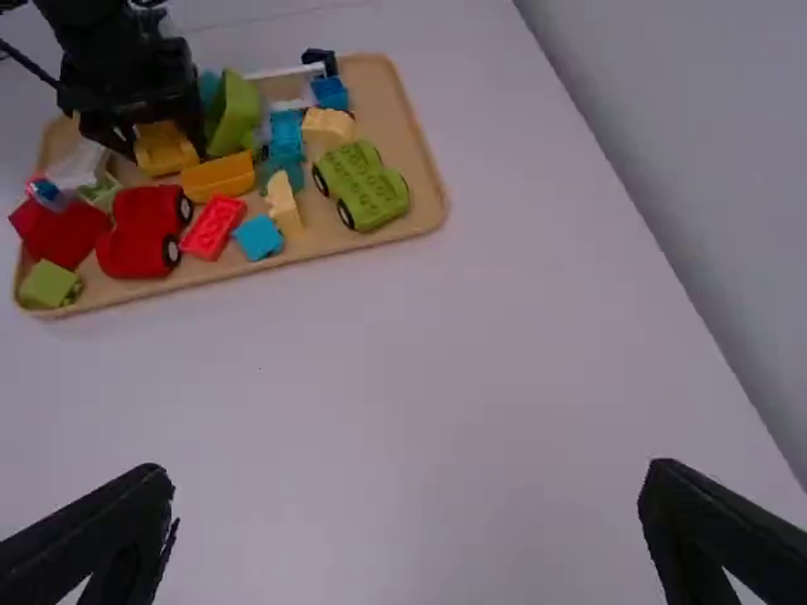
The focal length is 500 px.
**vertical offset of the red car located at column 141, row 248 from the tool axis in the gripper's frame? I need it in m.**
down 0.06

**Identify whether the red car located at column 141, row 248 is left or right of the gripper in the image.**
left

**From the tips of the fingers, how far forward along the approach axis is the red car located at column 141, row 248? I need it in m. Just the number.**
0.32

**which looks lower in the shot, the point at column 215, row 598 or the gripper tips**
the point at column 215, row 598

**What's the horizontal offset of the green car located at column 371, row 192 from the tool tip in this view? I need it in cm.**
left 3

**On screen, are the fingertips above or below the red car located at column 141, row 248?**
below

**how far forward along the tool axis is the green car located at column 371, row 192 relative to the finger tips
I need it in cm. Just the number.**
37

